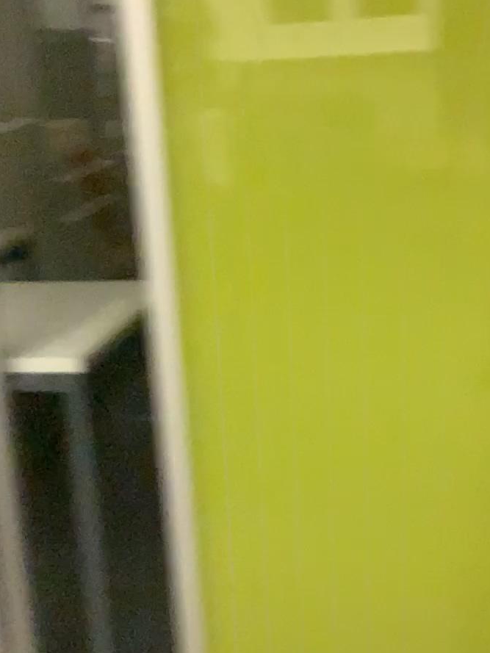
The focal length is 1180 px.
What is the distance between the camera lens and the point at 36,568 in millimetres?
2934

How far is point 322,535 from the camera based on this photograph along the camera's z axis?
2.08 meters

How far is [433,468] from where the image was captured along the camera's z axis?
2.00 m

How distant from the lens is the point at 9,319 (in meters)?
2.20

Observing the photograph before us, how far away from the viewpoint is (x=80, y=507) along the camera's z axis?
119 inches

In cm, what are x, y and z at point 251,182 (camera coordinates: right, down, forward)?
(1, -24, 193)

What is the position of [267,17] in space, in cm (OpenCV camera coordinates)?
(4, -49, 184)

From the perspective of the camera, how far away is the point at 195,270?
1.98 meters

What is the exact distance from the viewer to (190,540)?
2111mm

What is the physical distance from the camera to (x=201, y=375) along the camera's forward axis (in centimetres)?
202

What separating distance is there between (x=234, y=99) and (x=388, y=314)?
0.43 meters

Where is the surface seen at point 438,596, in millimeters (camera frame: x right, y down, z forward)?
(335, 465, 2060)

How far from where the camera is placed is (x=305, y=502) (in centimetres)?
207
